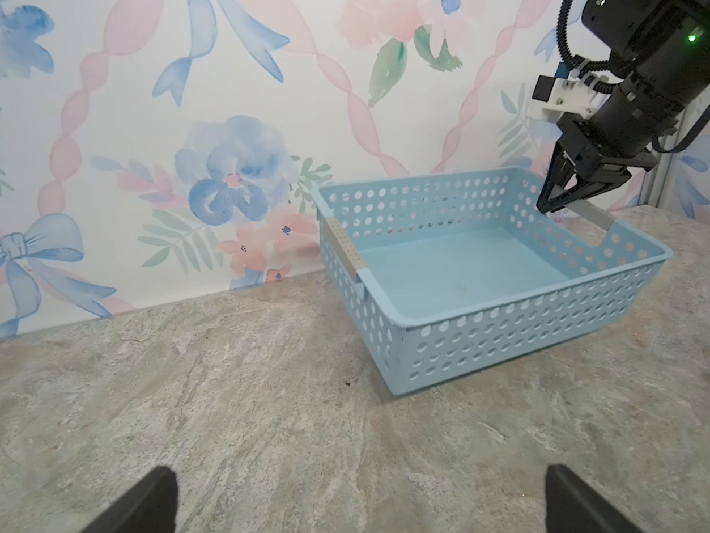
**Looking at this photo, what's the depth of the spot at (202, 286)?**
22.4 inches

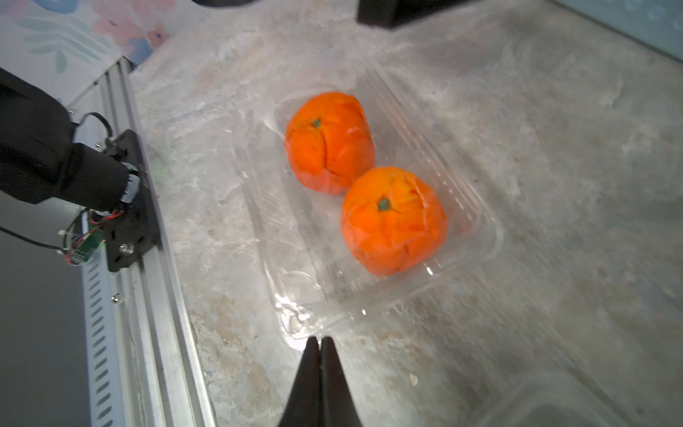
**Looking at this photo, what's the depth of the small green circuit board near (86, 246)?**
12.2 inches

